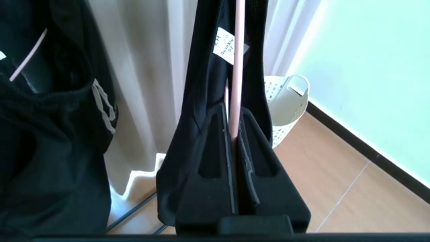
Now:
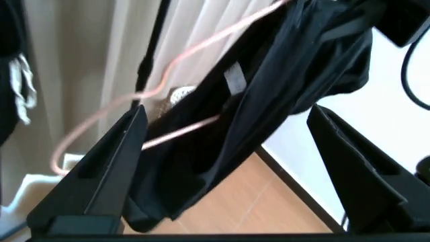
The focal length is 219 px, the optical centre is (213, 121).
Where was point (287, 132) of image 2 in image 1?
[380, 110]
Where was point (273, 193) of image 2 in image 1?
[368, 182]
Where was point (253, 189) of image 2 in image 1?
[342, 179]
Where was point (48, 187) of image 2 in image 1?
[148, 180]
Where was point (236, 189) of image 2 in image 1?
[321, 178]
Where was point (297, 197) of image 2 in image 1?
[405, 188]
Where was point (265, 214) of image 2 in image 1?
[359, 206]
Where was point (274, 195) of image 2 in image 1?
[370, 185]
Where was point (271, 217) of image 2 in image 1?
[368, 210]
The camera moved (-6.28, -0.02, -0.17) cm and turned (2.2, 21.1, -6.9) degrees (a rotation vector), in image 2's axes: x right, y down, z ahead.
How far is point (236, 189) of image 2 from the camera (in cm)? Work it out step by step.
In image 1: (321, 178)
Lens distortion: small
Without the rotation = (321, 178) rotated by (-2.2, -21.1, 6.9) degrees = (226, 188)
Parallax in x = 226 − 236 = -10 px
Pixels from centre = 226 − 213 = 13 px
Depth = (focal length × move right − pixels from centre × move ahead) / parallax = (219 × (-6.28) − 13 × (-0.17)) / (-10) = (-1375.32 − (-2.21)) / (-10) = -1373.11 / (-10) = 137.3 cm
